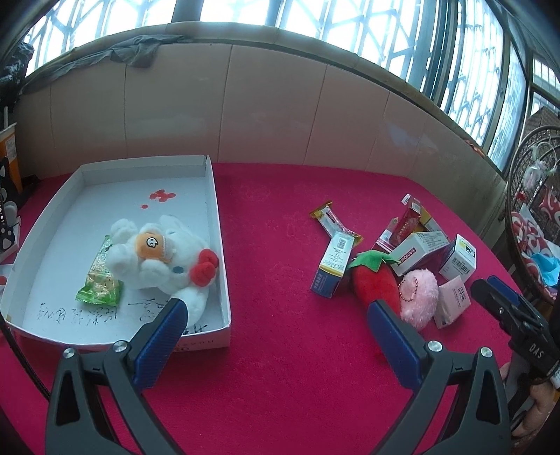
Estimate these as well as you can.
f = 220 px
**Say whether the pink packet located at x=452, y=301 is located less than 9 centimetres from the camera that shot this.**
no

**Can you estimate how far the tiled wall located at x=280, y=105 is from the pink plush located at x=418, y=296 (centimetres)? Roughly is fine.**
40 centimetres

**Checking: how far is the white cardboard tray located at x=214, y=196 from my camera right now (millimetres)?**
244 millimetres

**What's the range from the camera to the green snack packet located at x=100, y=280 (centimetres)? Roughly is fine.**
15 centimetres

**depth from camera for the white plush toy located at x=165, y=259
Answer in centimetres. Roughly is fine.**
15 centimetres

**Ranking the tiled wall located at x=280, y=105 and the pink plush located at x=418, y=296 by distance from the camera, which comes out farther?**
the tiled wall

